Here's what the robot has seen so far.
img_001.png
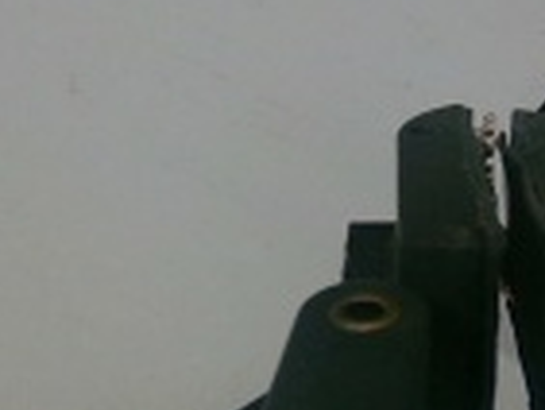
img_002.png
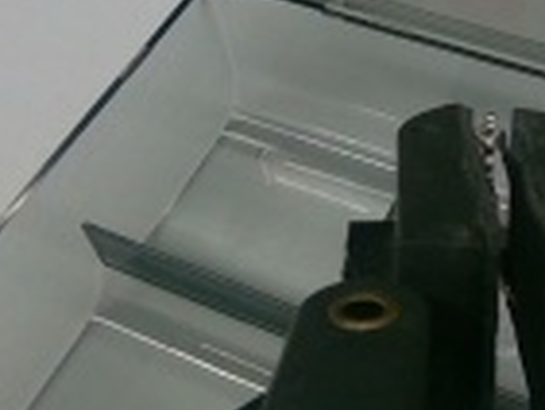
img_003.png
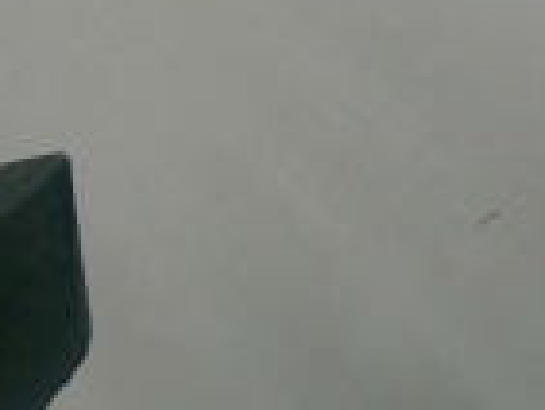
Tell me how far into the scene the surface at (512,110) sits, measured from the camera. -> Somewhere near 182 mm.
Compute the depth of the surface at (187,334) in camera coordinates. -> It's 174 mm away.
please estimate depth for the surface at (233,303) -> The depth is 175 mm.
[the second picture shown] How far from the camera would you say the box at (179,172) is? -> Around 219 mm.
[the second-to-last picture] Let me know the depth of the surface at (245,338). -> The camera is 198 mm from the surface at (245,338).
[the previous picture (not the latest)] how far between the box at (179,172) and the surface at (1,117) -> Looks like 63 mm.
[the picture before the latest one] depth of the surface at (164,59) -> That's 197 mm.
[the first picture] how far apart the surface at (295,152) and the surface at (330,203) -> ~20 mm
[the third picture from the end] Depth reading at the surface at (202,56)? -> Roughly 267 mm from the viewpoint.
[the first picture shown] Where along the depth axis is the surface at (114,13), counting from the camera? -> I'd estimate 286 mm.
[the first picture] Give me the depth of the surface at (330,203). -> Depth: 227 mm.
